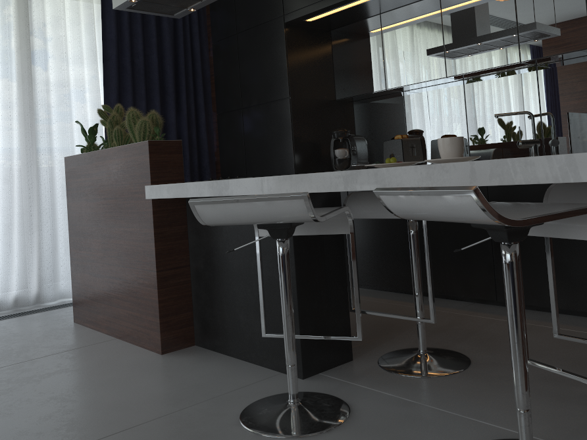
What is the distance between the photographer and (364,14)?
4015mm

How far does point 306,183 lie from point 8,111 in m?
2.87

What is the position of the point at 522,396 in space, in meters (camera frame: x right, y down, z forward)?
(0.55, 0.42, 1.45)

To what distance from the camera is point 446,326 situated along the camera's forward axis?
281cm

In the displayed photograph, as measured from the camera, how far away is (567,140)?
11.1 feet

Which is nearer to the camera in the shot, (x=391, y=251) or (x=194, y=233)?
(x=194, y=233)

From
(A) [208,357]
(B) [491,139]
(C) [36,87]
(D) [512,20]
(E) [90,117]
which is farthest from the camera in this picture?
(E) [90,117]

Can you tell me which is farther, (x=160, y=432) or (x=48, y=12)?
(x=48, y=12)

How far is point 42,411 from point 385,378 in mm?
1214

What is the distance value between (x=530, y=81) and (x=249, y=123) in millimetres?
2052

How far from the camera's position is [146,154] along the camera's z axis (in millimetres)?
2623

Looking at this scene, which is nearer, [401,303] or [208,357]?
[208,357]

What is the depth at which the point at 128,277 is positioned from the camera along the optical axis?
286cm

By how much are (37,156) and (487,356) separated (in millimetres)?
3166

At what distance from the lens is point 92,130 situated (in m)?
3.25

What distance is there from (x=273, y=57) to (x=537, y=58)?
1.83 meters

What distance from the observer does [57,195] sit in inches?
162

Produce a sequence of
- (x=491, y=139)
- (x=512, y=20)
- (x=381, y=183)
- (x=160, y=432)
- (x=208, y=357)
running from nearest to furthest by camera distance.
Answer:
(x=381, y=183), (x=160, y=432), (x=208, y=357), (x=512, y=20), (x=491, y=139)

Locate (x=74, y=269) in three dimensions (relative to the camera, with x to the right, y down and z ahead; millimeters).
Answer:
(-1257, 285, 3373)

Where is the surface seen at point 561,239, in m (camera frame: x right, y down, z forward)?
(1.27, 0.09, 2.80)

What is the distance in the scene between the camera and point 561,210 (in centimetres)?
130

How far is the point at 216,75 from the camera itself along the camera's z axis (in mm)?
4761

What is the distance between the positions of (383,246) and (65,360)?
189 centimetres
